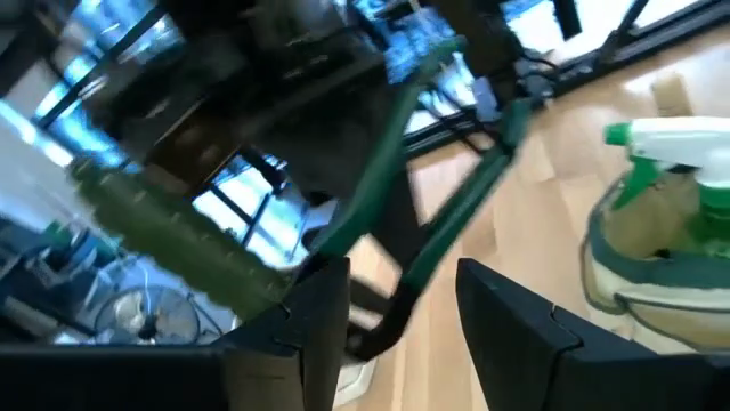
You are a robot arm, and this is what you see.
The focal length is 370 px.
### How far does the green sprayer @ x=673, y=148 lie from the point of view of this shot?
9.2 in

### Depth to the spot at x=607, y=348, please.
2.3 in

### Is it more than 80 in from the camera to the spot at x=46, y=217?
yes

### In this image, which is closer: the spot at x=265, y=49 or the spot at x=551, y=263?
the spot at x=265, y=49

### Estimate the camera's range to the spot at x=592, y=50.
24.5 in

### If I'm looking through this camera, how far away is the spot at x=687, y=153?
9.1 in

